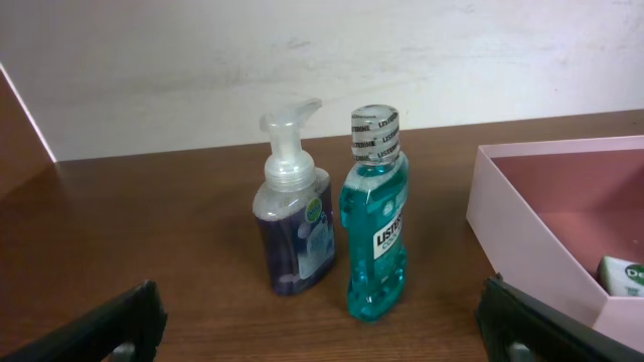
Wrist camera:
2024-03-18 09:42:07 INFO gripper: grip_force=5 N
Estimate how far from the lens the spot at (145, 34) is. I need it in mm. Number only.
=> 536
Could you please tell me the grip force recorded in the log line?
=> The recorded grip force is 5 N.
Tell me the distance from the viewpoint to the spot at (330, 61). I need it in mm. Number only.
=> 560
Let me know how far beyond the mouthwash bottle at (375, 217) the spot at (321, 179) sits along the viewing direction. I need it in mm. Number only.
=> 71
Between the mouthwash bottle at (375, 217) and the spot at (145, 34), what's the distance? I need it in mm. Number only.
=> 530
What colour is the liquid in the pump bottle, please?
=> Dark purple
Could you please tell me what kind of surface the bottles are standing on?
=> A brown wooden surface
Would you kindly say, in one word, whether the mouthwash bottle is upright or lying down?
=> Upright
